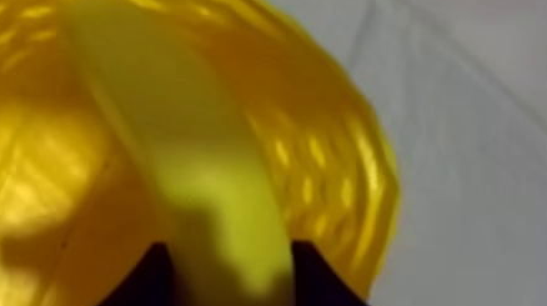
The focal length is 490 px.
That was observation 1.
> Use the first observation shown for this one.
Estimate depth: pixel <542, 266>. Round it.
The camera is 37 centimetres from pixel <542, 266>.
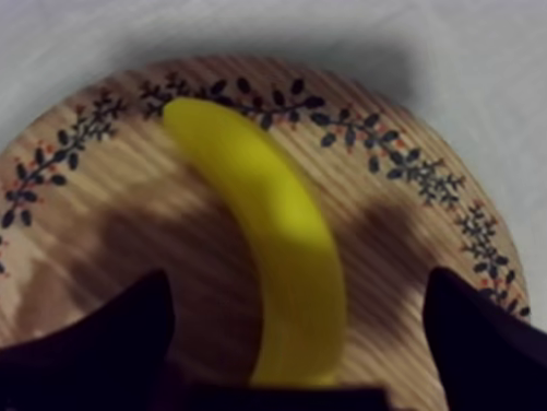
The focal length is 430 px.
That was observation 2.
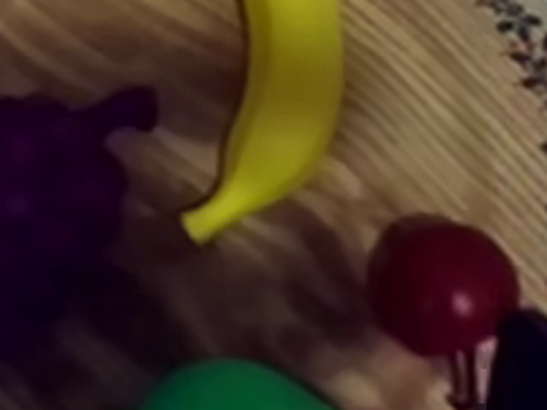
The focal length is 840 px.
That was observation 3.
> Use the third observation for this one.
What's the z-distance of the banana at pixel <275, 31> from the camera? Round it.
The camera is 27 centimetres from the banana at pixel <275, 31>.
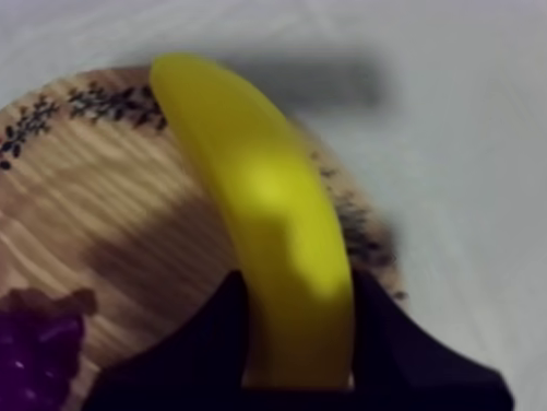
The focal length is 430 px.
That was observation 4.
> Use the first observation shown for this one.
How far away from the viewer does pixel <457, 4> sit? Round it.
Roughly 31 centimetres.
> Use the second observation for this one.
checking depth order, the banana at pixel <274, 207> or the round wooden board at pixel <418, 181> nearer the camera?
The banana, by the look of it.
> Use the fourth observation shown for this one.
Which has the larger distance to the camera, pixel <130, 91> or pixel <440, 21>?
Pixel <440, 21> is the farther one.
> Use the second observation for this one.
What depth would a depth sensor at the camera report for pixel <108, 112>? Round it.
The camera is 17 centimetres from pixel <108, 112>.
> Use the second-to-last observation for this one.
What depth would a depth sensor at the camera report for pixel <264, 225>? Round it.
About 30 centimetres.
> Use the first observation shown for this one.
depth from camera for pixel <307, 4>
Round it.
29 centimetres from the camera.
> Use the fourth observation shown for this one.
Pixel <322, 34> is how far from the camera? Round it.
Around 23 centimetres.
